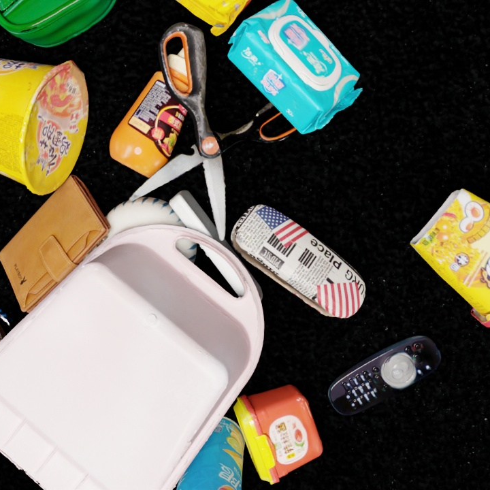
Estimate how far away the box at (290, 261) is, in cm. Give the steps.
Opposite edges: (238, 219), (360, 307)
Real size ≈ 16.4 cm
Size in the image = √((360 - 238)² + (307 - 219)²) = 150 px
Focal length ≈ 620 px
Distance = focal length · real size / size in the image = 620 · 16.4 / 150 = 67.8 cm
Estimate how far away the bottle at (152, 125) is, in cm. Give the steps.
Opposite edges: (163, 79), (110, 156)
Real size ≈ 10.1 cm
Size in the image = √((163 - 110)² + (156 - 79)²) = 93 px
Distance = focal length · real size / size in the image = 620 · 10.1 / 93 = 67.3 cm
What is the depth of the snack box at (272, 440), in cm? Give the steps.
Opposite edges: (242, 395), (275, 483)
Real size ≈ 10.8 cm
Size in the image = √((275 - 242)² + (483 - 395)²) = 94 px
Distance = focal length · real size / size in the image = 620 · 10.8 / 94 = 71.2 cm
